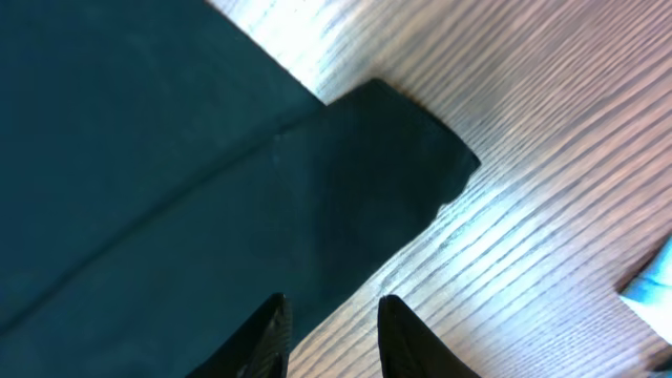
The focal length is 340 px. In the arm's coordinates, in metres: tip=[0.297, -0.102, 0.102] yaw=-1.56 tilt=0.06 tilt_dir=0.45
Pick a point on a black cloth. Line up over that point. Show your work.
Black cloth: pixel (192, 204)
Spot straight below the gripper: (338, 176)
Gap right in the picture ≈ -0.089 m
Gap up in the picture ≈ -0.019 m
Picture right, in the arm's axes = (cos(yaw), sin(yaw)) = (cos(-1.56), sin(-1.56)) = (0.011, -1.000)
Picture up, in the arm's axes = (-sin(yaw), cos(yaw)) = (1.000, 0.011)
Move = gap right × picture right + gap up × picture up = -0.089 × (0.011, -1.000) + (-0.019) × (1.000, 0.011) = (-0.020, 0.089) m
Goal = tip + move = (0.297, -0.102) + (-0.020, 0.089) = (0.277, -0.013) m
Length of the move = √((-0.020)² + 0.089²) = 0.091 m
Already lined up (within 0.02 m)? 0.091 ≥ 0.02, so no
